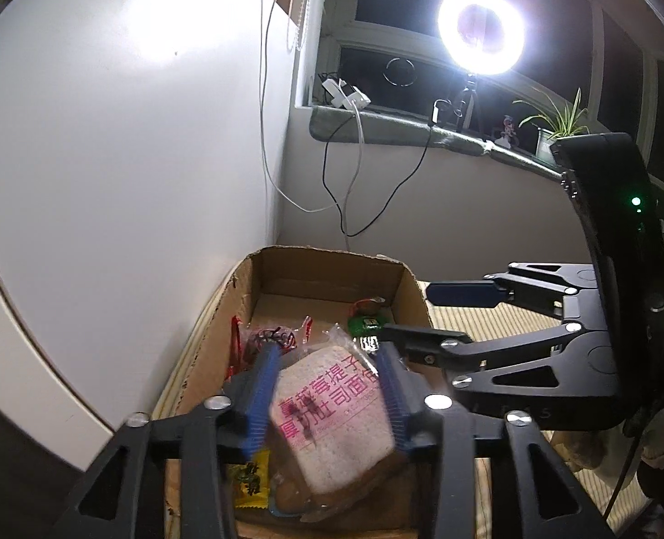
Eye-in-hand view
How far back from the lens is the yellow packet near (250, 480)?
14 cm from the camera.
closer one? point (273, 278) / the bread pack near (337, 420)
It looks like the bread pack near (337, 420) is nearer.
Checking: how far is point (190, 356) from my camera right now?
Roughly 24 cm from the viewpoint.
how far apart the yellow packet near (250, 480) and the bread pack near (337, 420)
It's about 7 cm.
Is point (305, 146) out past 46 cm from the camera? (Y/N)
Y.
